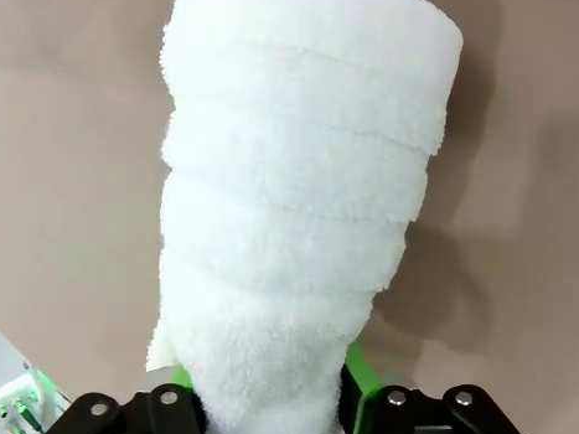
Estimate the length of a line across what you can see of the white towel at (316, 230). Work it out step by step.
True size ~ 6.3 cm
Endpoints: (162, 198), (402, 249)
Size in the image = sqrt((402 - 162)**2 + (249 - 198)**2) = 245 px
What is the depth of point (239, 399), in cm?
10.5
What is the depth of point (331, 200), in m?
0.097
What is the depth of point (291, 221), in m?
0.097
